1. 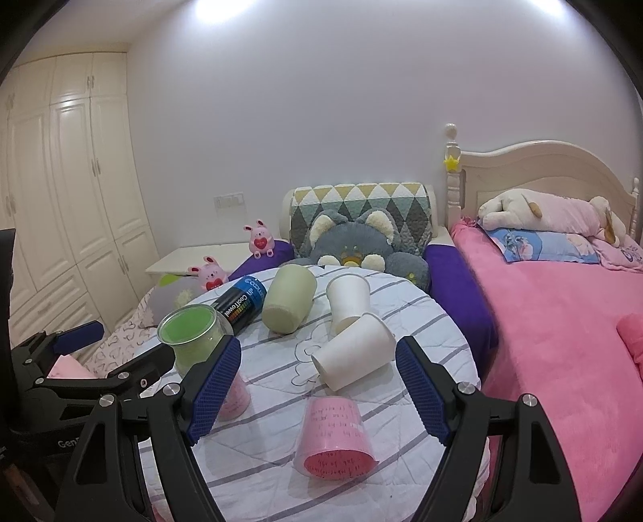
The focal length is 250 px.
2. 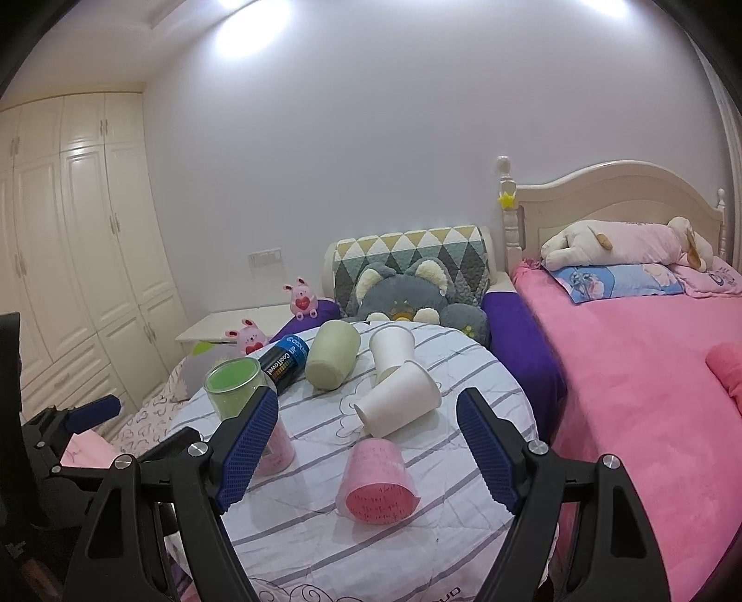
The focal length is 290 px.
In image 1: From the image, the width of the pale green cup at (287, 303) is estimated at 75 millimetres.
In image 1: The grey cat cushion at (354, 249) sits 969 millimetres from the camera.
